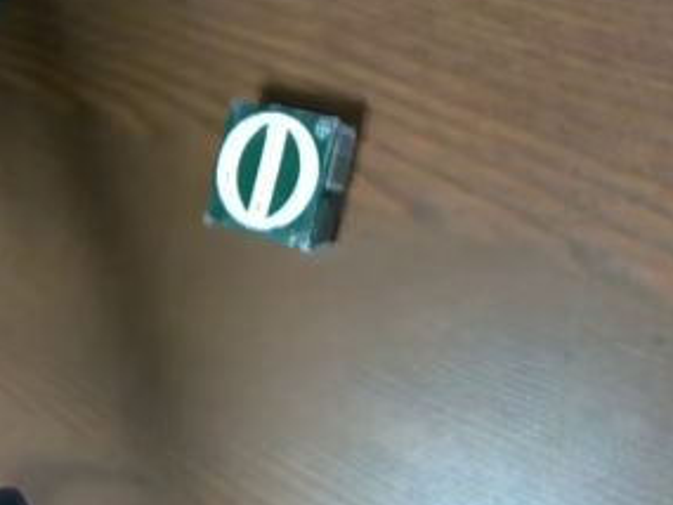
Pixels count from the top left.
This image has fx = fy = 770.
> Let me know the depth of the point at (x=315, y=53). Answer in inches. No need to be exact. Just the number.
16
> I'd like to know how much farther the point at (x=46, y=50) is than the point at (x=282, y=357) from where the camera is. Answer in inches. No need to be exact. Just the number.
3
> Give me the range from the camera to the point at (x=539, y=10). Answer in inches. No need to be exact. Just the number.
13
